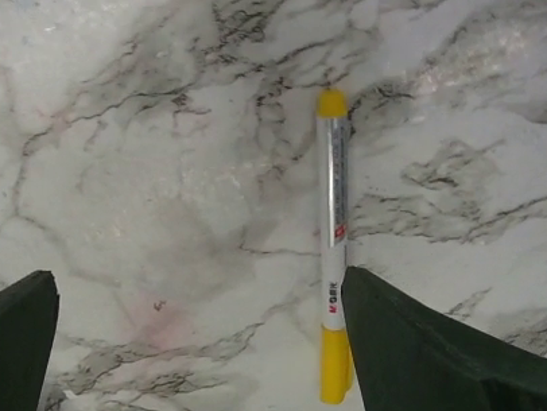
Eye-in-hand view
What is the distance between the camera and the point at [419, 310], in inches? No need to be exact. I'd say 5 in.
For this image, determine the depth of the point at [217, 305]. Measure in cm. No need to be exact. Roughly 24 cm from the viewpoint.
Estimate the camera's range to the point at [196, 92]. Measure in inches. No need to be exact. About 8 in.
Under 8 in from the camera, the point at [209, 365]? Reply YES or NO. NO
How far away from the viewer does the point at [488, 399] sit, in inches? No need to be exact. Estimated at 3 in.
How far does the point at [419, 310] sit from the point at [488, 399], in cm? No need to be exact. About 4 cm, straight-line.
